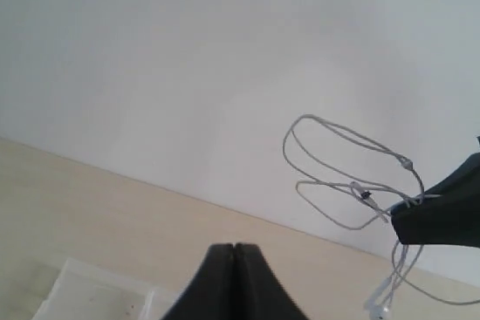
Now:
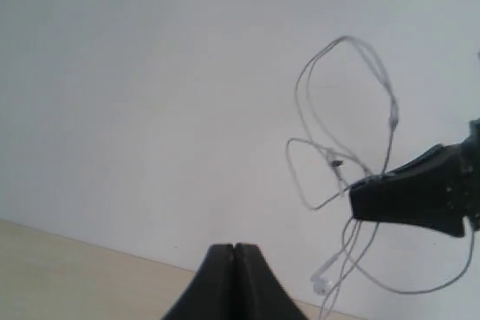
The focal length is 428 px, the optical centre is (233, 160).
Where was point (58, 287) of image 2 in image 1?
[25, 201]
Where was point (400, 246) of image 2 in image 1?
[377, 174]
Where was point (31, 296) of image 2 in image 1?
out of view
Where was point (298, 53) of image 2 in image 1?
out of view
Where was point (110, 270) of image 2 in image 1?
[81, 186]
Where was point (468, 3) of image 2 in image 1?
out of view
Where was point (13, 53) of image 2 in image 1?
out of view
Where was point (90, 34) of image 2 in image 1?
out of view
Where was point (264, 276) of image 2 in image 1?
on the gripper
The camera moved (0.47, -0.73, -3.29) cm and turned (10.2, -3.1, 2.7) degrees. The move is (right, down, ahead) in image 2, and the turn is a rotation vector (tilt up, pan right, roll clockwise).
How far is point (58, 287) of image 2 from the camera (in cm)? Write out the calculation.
Match in image 1: (25, 201)
Lens distortion: small
With the camera's turn undone = (25, 201) rotated by (-10.2, 3.1, -2.7) degrees = (50, 288)
Shift in x = 50 - 58 = -8 px, too small to triangulate
Depth ≈ 59.6 cm
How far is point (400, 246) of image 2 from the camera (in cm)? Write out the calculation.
Match in image 1: (377, 174)
Lens distortion: small
With the camera's turn undone = (377, 174) rotated by (-10.2, 3.1, -2.7) degrees = (409, 245)
Shift in x = 409 - 400 = 9 px, too small to triangulate
Depth ≈ 71.9 cm
